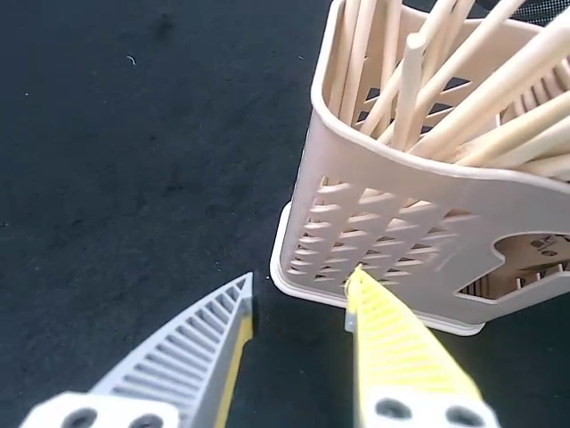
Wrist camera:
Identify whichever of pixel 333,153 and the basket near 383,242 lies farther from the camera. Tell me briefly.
The basket near 383,242 is deeper.

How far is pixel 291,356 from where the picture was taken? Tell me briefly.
Depth: 0.237 metres.

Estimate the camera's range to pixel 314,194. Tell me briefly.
Around 0.153 metres.

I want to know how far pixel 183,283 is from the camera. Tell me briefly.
It's roughly 0.246 metres from the lens.

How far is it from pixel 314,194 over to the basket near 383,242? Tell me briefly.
Roughly 0.040 metres.

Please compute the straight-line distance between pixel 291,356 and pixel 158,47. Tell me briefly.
roughly 0.247 metres

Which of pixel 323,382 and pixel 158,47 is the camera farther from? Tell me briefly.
Pixel 158,47 is further away.

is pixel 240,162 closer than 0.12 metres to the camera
No.

